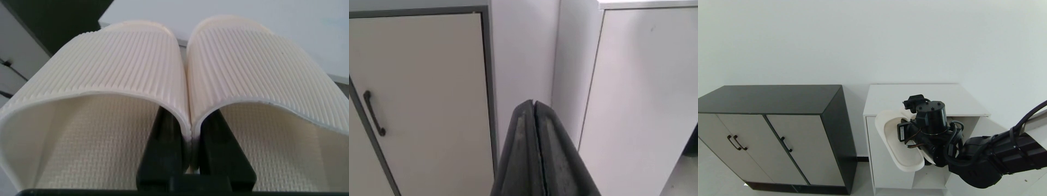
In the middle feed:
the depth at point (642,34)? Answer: 20.8 in.
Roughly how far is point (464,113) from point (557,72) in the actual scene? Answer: 13.8 in.
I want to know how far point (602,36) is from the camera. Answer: 20.6 in.
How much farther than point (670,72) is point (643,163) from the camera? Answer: 6.3 in.
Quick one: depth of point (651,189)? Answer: 32.0 in.
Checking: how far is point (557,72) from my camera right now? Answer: 33.9 in.
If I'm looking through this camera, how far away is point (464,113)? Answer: 23.7 in.
